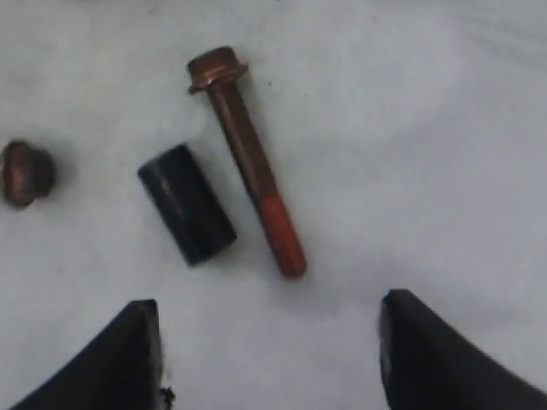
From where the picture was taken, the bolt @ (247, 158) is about 16.0 centimeters away.
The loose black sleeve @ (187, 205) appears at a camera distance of 15.3 centimeters.
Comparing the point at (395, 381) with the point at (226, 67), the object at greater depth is the point at (226, 67).
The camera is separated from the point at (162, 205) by 15.5 centimeters.
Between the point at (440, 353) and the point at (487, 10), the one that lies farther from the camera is the point at (487, 10).
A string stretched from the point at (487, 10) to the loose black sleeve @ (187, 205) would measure 11.5 centimeters.
